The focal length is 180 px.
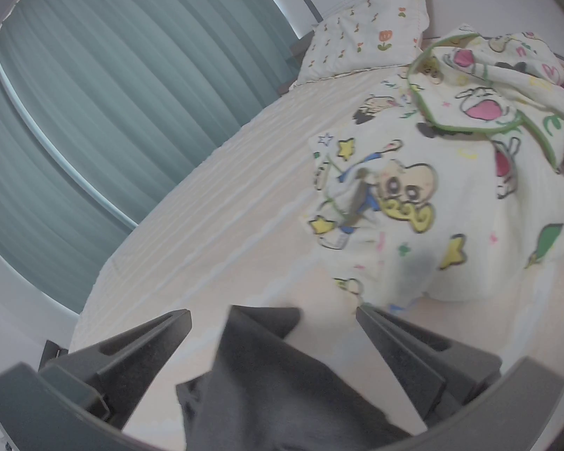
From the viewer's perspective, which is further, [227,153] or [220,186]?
[227,153]

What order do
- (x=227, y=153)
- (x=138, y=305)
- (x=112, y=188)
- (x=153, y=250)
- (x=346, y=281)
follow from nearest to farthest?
(x=346, y=281) < (x=138, y=305) < (x=153, y=250) < (x=227, y=153) < (x=112, y=188)

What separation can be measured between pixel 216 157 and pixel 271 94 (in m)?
0.788

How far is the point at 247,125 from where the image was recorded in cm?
80.3

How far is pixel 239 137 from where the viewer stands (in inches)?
28.05

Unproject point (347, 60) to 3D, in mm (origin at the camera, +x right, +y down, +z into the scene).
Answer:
(242, -574, 484)

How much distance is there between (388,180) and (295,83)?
1.053m

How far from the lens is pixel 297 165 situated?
28.0cm

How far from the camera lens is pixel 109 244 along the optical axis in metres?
1.086

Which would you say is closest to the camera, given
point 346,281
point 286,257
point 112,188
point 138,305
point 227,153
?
point 346,281

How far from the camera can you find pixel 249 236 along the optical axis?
0.229m

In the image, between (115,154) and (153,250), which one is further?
(115,154)

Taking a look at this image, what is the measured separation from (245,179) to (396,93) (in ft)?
0.954

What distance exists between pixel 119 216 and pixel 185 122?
0.842 metres

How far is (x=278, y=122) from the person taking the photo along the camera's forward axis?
518mm

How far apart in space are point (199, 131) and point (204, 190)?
825 mm

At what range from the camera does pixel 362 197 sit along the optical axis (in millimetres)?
108

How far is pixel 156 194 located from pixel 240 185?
3.634 feet

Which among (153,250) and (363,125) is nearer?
(363,125)

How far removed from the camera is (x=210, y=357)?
14.1 cm

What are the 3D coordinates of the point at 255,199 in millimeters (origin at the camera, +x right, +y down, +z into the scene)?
(-40, -41, 280)

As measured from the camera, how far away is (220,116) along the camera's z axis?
104.0cm

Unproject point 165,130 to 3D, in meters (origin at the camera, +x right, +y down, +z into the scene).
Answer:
(-0.734, -0.604, 0.934)
